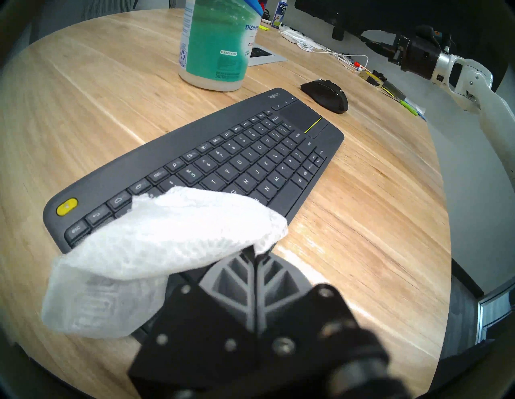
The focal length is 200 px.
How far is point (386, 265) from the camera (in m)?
0.187
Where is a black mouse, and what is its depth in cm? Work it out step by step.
Location: (324, 92)
Edges: (309, 82), (348, 108)
Apparent span = sqrt((348 - 309)**2 + (108 - 82)**2) = 47 px
True span ~ 9.4 cm
Depth = focal length * true span / apparent span = 200 * 9.4 / 47 = 40.0 cm
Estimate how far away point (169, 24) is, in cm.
47.7
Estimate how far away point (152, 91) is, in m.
0.242
